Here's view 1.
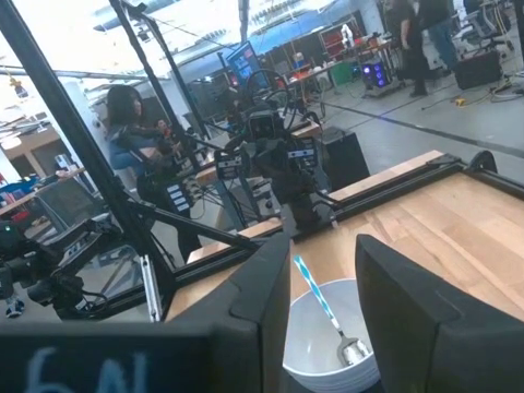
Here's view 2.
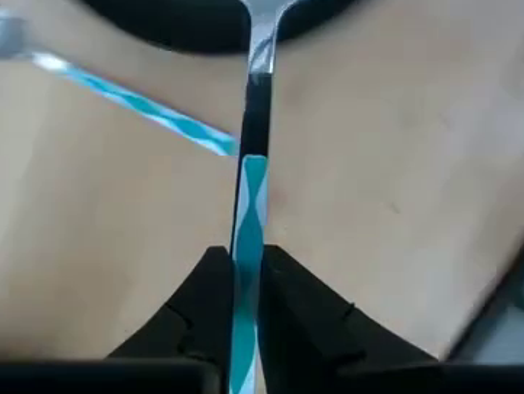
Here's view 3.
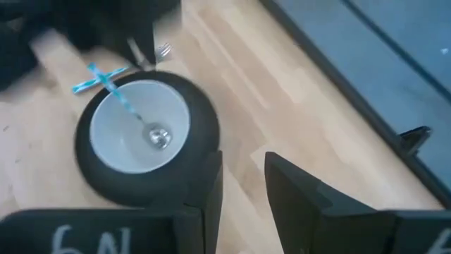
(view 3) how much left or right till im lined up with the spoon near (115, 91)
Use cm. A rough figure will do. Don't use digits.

Nineteen centimetres to the left

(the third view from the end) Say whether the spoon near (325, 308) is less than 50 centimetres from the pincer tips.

Yep

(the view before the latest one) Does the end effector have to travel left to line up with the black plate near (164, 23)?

Yep

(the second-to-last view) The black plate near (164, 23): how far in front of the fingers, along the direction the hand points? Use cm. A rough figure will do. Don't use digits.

Twenty-one centimetres

